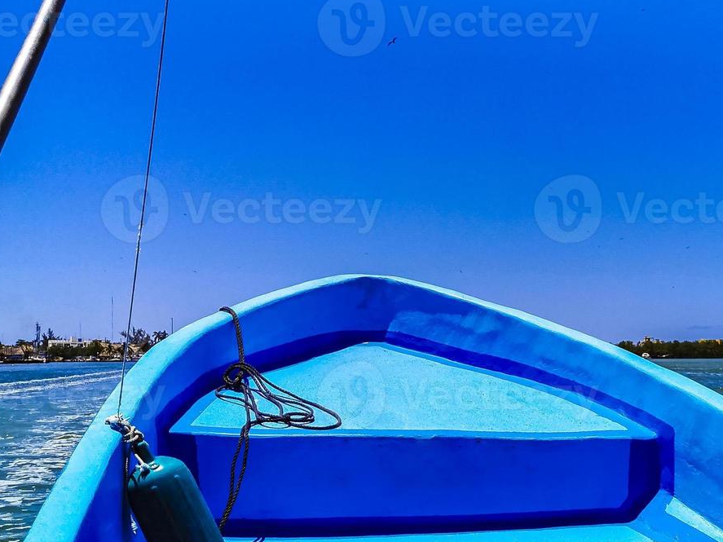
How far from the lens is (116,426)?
1.90 metres

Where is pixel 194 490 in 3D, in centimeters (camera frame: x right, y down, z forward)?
(-37, 50, 180)

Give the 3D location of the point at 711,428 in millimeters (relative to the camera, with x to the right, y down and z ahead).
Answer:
(1098, 496, 2273)

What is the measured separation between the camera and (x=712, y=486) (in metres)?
2.21

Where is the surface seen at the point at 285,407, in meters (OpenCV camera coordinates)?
(-0.27, 0.51, 2.87)

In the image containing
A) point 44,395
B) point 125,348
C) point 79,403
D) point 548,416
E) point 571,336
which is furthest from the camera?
point 44,395

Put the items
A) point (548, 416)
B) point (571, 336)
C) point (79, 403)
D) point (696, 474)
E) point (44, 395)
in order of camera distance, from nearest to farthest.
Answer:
point (696, 474)
point (548, 416)
point (571, 336)
point (79, 403)
point (44, 395)

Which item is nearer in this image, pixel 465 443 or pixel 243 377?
pixel 465 443

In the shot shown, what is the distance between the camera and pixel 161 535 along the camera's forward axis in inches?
68.2

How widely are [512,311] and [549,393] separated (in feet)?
2.07

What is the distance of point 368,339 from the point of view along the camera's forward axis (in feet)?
13.7

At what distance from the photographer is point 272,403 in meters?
2.88

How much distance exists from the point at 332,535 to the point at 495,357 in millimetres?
1650

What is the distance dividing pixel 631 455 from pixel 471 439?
553 mm

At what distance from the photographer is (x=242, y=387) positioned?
3008 millimetres

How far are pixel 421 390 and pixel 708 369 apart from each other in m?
48.4

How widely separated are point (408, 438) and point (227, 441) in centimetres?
56

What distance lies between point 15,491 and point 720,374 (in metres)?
35.5

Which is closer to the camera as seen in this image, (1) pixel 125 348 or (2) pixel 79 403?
(1) pixel 125 348

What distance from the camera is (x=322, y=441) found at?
2.43 metres

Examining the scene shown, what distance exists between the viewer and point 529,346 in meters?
3.62

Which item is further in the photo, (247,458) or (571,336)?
(571,336)

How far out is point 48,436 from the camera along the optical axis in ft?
48.6
